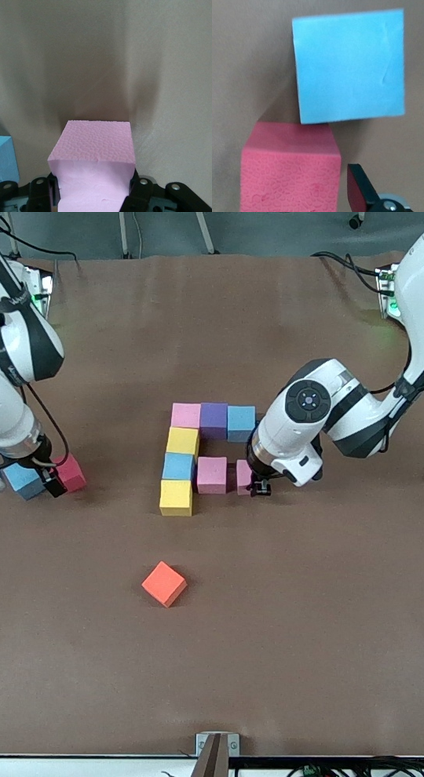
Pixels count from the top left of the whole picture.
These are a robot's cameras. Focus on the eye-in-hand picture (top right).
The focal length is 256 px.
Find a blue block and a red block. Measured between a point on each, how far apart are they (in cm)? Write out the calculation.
Blue block: at (348, 66), depth ~ 14.0 cm
Red block: at (289, 182), depth ~ 15.5 cm
Gap across the image ~ 7.7 cm
Depth gap = 15.5 - 14.0 = 1.5 cm
Straight-line distance = sqrt(gap across the image**2 + depth gap**2) = sqrt(7.7**2 + 1.5**2) = 7.8 cm
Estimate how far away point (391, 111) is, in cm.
14.3
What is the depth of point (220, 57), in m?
0.200
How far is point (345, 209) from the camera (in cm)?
21.6
